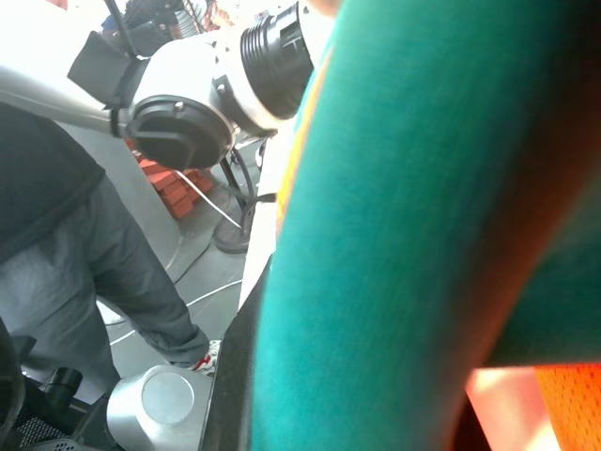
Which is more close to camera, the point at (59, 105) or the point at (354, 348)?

The point at (354, 348) sits closer.

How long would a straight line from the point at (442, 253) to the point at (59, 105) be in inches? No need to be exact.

About 11 inches.

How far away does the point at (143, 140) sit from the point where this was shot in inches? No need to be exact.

Somewhere near 10 inches.

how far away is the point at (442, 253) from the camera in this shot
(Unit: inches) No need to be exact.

It's 3 inches away.

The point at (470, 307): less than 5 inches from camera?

Yes.

